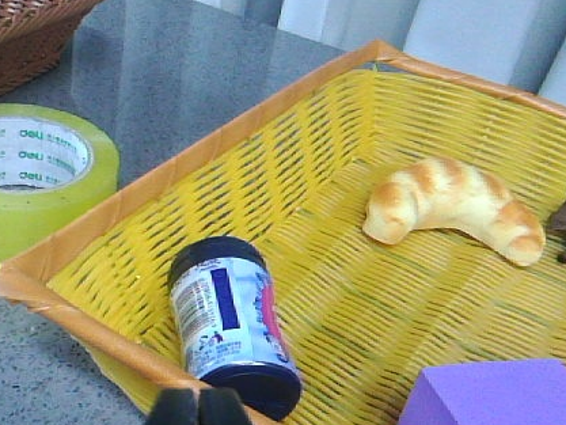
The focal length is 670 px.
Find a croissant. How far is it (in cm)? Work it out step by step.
Location: (440, 192)
Edge pixels: (372, 193), (538, 220)
Size in the image = √((538 − 372)² + (220 − 193)²) = 168 px
Physical size ≈ 10.5 cm
Depth = focal length × physical size / size in the image = 670 × 10.5 / 168 = 41.9 cm
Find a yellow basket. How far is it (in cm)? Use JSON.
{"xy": [371, 311], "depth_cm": 37.0}
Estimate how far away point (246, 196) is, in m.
0.377
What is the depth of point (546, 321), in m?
0.384
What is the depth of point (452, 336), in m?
0.363
